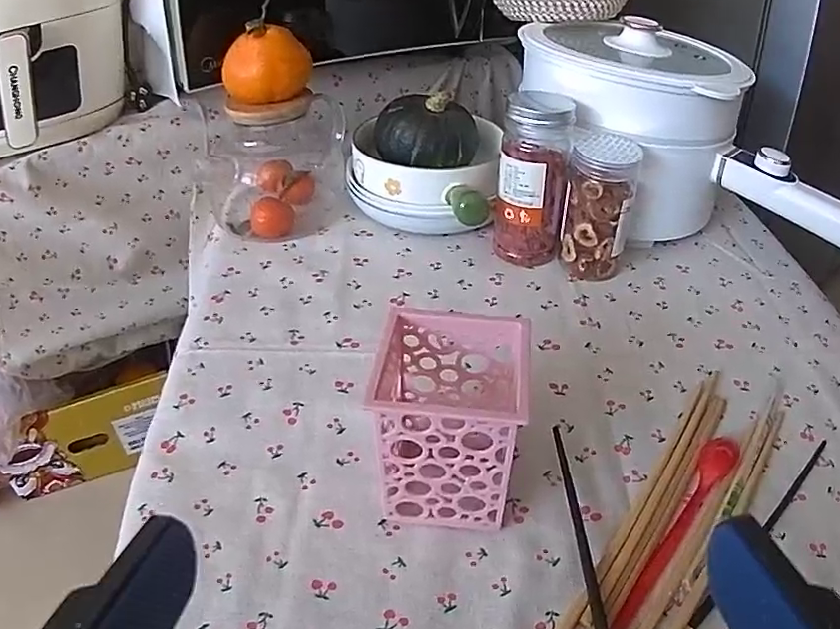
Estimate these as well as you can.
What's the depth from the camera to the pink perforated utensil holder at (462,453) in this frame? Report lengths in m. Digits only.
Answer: 0.298
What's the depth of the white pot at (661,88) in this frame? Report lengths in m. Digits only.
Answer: 0.450
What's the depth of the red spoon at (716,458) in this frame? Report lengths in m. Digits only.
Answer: 0.376
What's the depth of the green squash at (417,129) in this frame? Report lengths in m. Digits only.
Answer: 0.534
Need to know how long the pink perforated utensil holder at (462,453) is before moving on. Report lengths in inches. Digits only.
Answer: 4.7
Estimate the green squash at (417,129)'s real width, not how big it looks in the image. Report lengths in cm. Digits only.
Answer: 9.6
